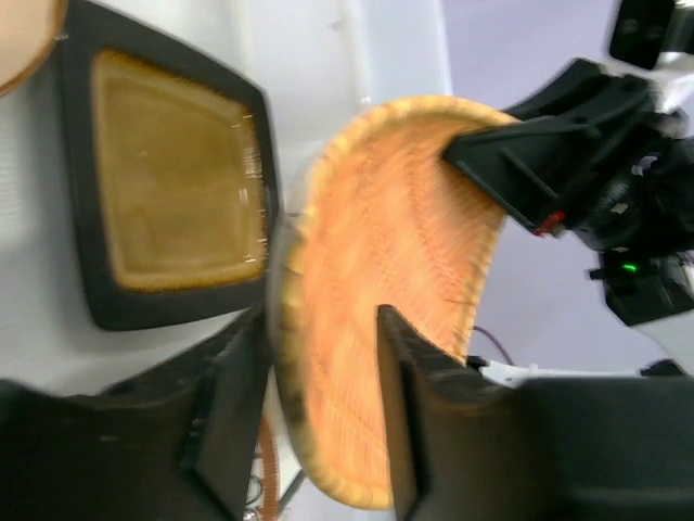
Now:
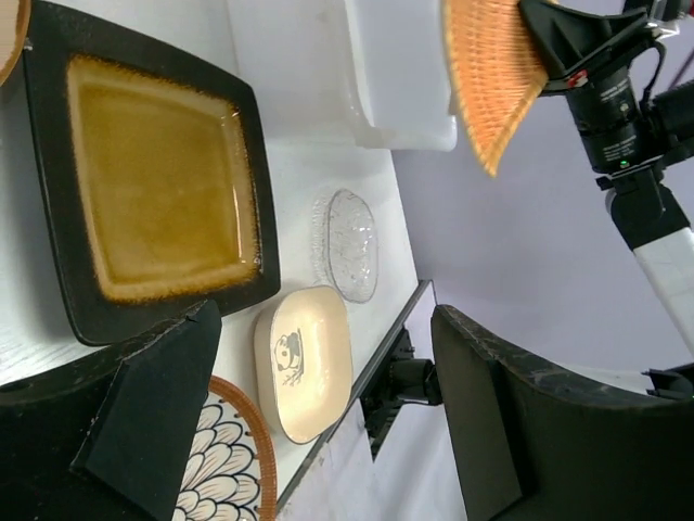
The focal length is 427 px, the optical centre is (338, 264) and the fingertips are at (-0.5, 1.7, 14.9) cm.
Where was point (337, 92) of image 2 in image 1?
[351, 97]
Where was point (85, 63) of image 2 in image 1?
[112, 57]
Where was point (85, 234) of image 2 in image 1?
[103, 223]
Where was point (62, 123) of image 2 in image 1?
[89, 111]
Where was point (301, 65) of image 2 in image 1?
[316, 70]
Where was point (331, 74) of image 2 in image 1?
[345, 79]
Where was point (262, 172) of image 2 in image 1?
[273, 174]
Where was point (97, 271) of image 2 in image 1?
[113, 260]
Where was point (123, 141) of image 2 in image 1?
[142, 135]
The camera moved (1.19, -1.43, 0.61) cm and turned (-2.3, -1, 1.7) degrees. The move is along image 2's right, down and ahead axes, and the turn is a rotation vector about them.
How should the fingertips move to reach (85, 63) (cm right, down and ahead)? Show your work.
Match in image 1: (112, 57)
Lens distortion: small
Corrected for the turn = (112, 57) rotated by (2.3, 1, -1.7) degrees = (111, 44)
Shift in x = 111 - 85 = 26 px
Pixels from centre = 111 - 338 = -227 px
Depth = (focal length * move right - pixels from centre * move ahead) / shift = (427 * 1.19 - (-227) * 0.61) / 26 = (508.13 - (-138.47)) / 26 = 646.6 / 26 = 24.9 cm
Right of the camera: about -15.0 cm
Down from the camera: about -11.8 cm
Offset = (right, down, depth) - fingertips = (-15.0, -11.8, 24.9) - (-0.5, 1.7, 14.9) = (-14.5, -13.5, 10.0) cm
Between the fingers? no
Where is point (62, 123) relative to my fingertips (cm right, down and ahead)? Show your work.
Match in image 1: (89, 111)
Lens distortion: small
Corrected for the turn = (89, 111) rotated by (2.3, 1, -1.7) degrees = (91, 100)
Shift in x = 91 - 62 = 29 px
Pixels from centre = 91 - 338 = -247 px
Depth = (focal length * move right - pixels from centre * move ahead) / shift = (427 * 1.19 - (-247) * 0.61) / 29 = (508.13 - (-150.67)) / 29 = 658.8 / 29 = 22.7 cm
Right of the camera: about -14.9 cm
Down from the camera: about -7.6 cm
Offset = (right, down, depth) - fingertips = (-14.9, -7.6, 22.7) - (-0.5, 1.7, 14.9) = (-14.4, -9.3, 7.8) cm
Between the fingers? no
